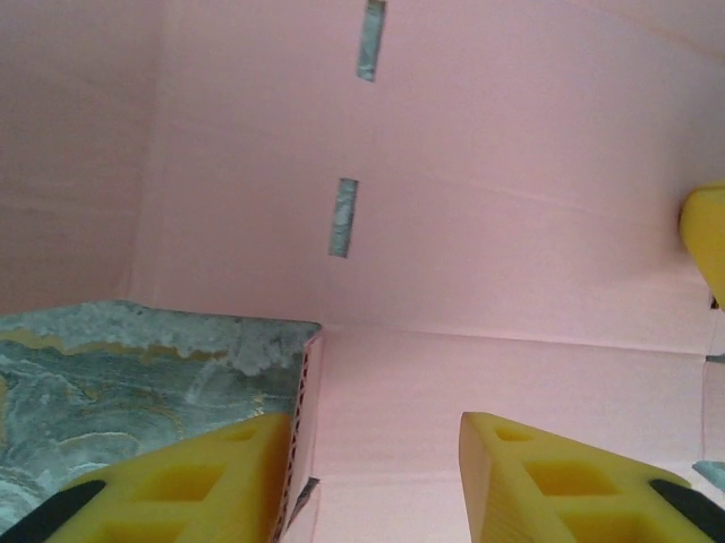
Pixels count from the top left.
### which one is more distant the point at (487,363) or the point at (105,389)
point at (487,363)

### What's the depth of the point at (33,405) in this frame in inches? Just the number.
3.8

### Hey, which is nearer the camera, the point at (77,514) or the point at (335,286)?
point at (77,514)

### Compare the point at (400,312) with the point at (146,307): which one is closer to the camera?
point at (146,307)

### Measure the point at (335,286) to the point at (33,405), straight line. Give it in inches. Just the number.
2.9

